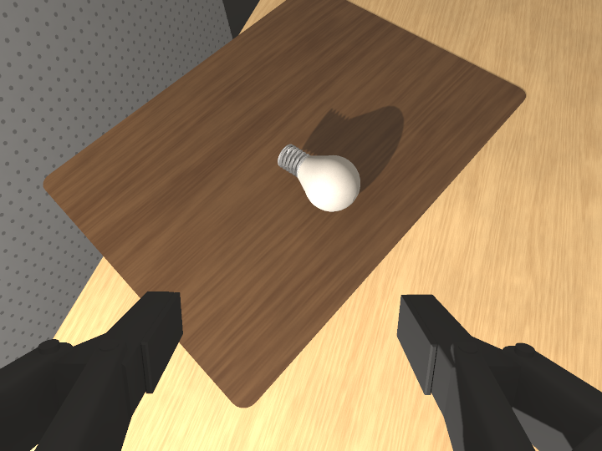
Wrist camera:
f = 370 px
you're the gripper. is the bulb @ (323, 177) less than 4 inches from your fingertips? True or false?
false
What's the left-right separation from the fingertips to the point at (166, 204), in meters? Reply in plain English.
Compared with the fingertips, the point at (166, 204) sits off to the side by 0.132 meters to the left.
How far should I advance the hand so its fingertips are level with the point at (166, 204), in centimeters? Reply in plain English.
In the pointing direction, the distance still to close between the jaws and the point at (166, 204) is 26.5 centimeters.
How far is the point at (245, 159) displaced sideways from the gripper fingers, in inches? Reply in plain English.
I need to move sideways to line up with the point at (245, 159), and the move is 2.0 inches to the left.
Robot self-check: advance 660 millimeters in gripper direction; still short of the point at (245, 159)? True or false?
false
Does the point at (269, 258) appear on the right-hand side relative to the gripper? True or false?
false
